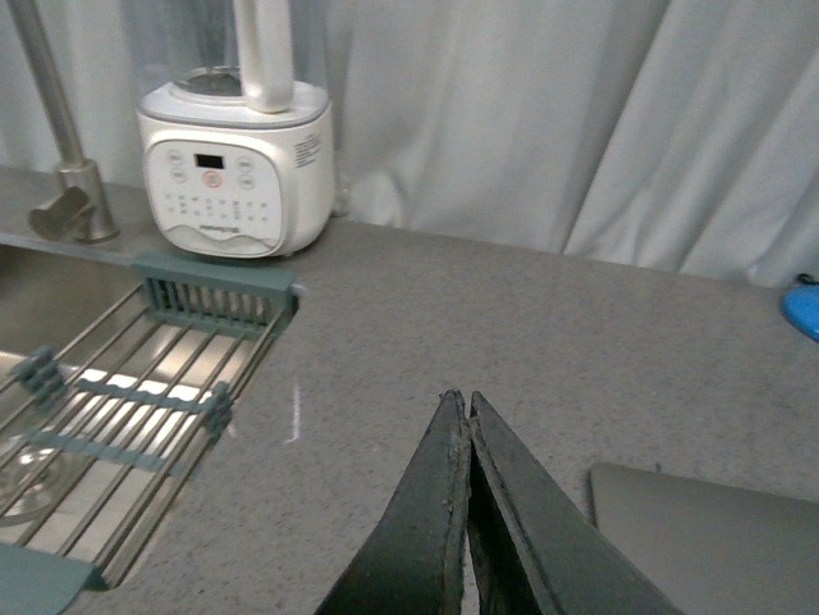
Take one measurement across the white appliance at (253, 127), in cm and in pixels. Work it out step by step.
Actual span ≈ 20.1 cm
Edges: (144, 139), (331, 120)
Apparent span = sqrt((331 - 144)^2 + (139 - 120)^2) = 188 px
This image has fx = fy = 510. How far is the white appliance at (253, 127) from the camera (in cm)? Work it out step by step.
Distance = focal length * actual span / apparent span = 510 * 20.1 / 188 = 54.5 cm
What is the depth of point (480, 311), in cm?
57.6
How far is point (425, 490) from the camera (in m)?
0.07
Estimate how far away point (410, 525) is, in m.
0.07
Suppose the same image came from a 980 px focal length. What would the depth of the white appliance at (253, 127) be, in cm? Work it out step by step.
Distance = focal length * actual span / apparent span = 980 * 20.1 / 188 = 104.8 cm
